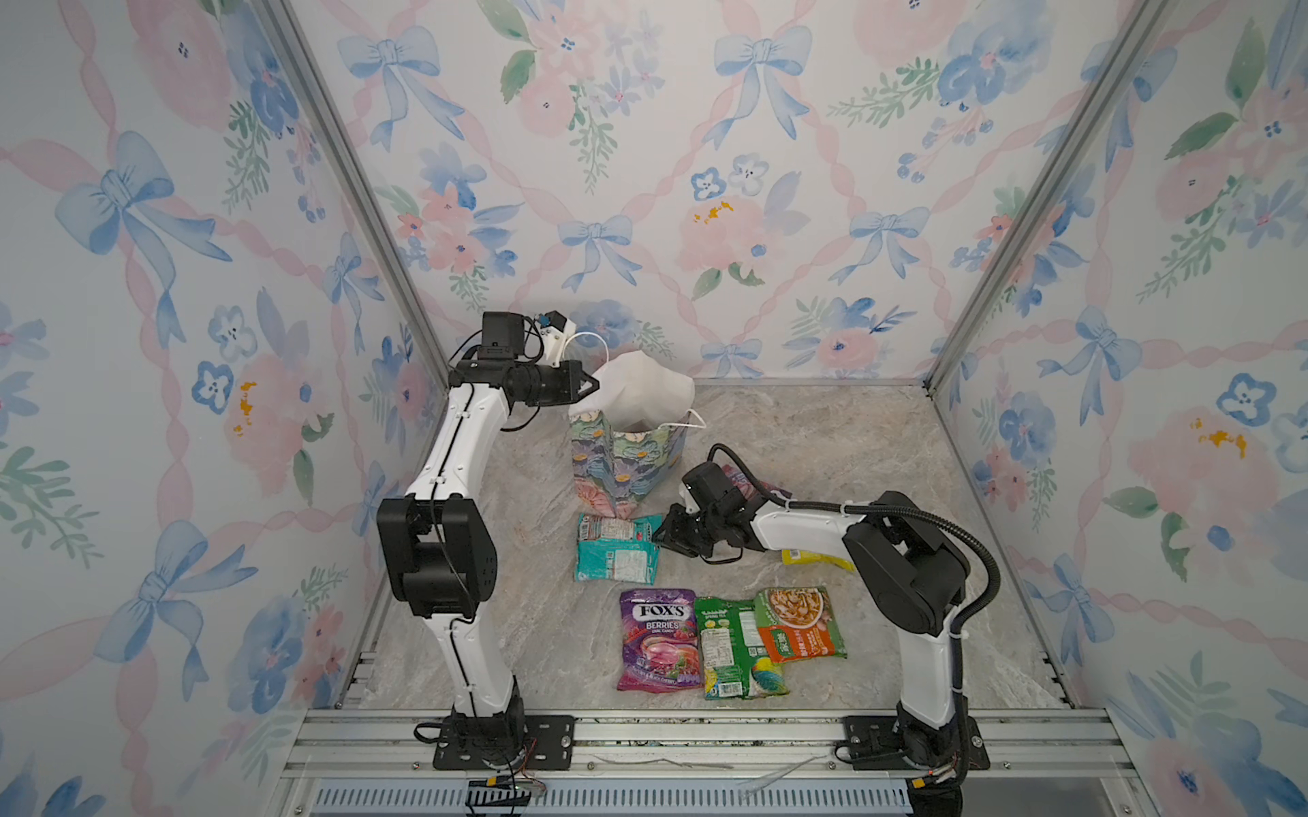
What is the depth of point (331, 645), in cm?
83.9
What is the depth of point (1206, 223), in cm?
64.2
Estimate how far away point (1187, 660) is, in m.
0.66
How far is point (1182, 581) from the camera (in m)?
0.66
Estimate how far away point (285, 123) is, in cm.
73.9
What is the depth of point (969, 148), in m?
0.86
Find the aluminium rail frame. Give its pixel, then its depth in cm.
(623, 765), 74.1 cm
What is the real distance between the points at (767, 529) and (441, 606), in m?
0.41
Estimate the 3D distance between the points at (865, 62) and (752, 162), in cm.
21.1
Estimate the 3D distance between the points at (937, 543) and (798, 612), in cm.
38.0
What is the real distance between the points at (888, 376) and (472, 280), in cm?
99.5
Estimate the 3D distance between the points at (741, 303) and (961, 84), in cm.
50.1
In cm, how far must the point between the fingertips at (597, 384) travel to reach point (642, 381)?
8.4
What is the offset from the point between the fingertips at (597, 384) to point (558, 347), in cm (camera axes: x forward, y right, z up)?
-8.2, -5.1, 5.0
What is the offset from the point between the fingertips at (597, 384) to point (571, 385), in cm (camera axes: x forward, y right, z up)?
-10.8, -2.5, -1.2
